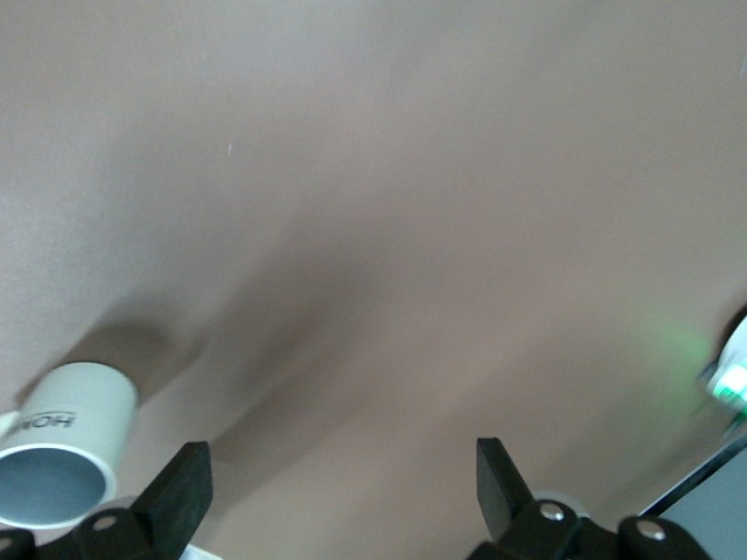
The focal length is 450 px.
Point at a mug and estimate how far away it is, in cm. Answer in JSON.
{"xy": [63, 442], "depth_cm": 30.0}
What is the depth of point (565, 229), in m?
0.423
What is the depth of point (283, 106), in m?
0.319
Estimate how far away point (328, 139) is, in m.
0.336
